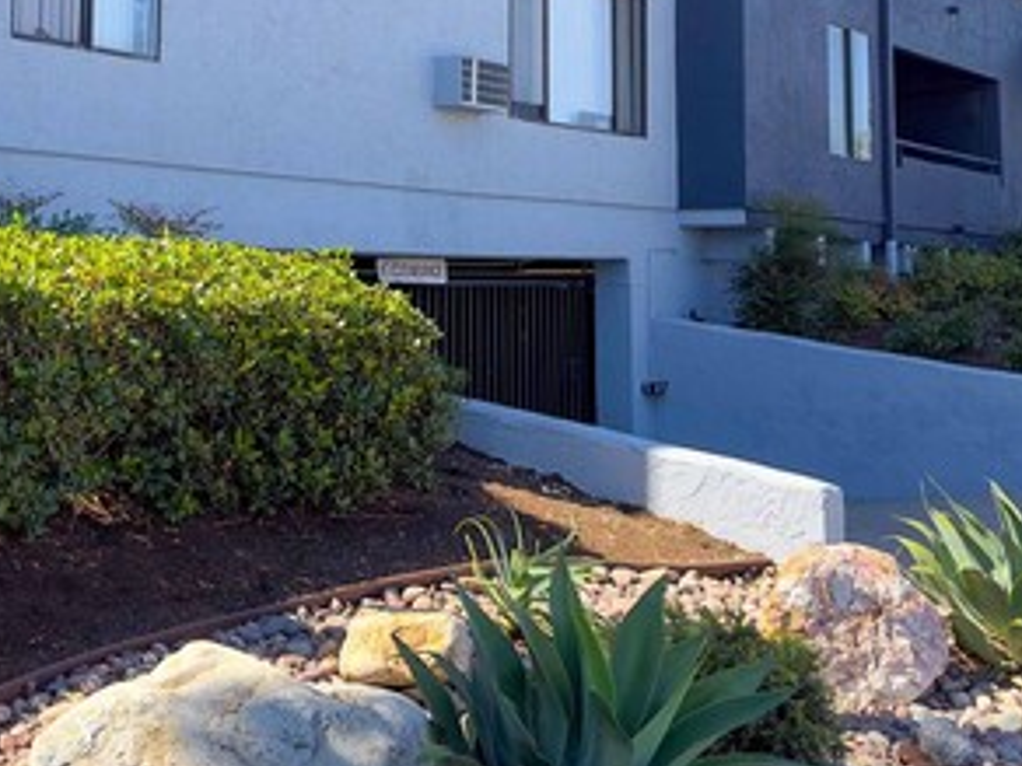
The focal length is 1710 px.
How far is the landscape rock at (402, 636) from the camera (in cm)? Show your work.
Edge pixels: (338, 649), (469, 653)
Physical size ≈ 39.2 cm
Size in the image = √((469 − 338)² + (653 − 649)²) = 131 px
Depth = focal length × physical size ÷ size in the image = 1710 × 39.2 ÷ 131 = 511.7 cm
